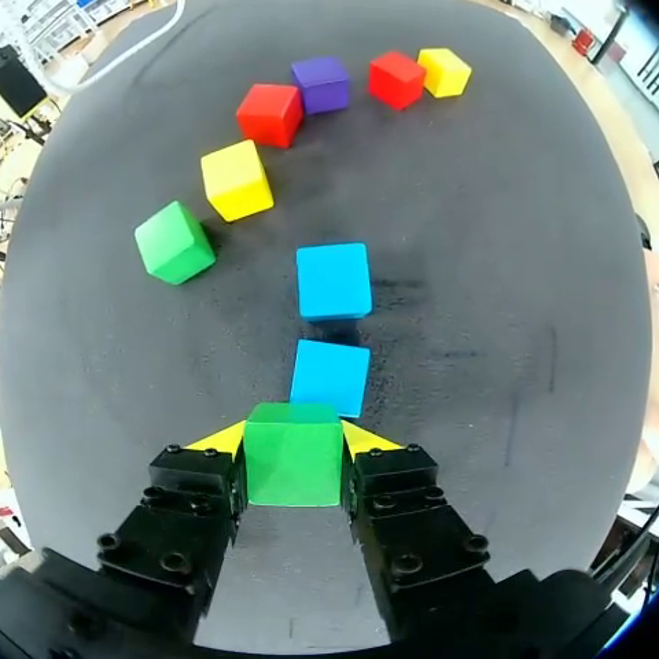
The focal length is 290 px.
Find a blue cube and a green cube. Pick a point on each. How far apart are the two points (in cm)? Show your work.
Blue cube: at (330, 374), depth ≈ 11.6 cm
Green cube: at (172, 239), depth ≈ 12.8 cm
Gap across the image ≈ 9.7 cm
Depth gap = 12.8 − 11.6 = 1.2 cm
Straight-line distance = √(gap across the image² + depth gap²) = √(9.7² + 1.2²) = 9.8 cm
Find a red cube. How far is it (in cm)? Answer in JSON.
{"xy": [269, 113], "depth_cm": 13.1}
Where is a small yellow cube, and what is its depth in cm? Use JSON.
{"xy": [235, 181], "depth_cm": 12.8}
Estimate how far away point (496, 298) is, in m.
0.138
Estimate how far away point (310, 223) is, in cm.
15.3
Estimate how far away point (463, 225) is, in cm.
14.4
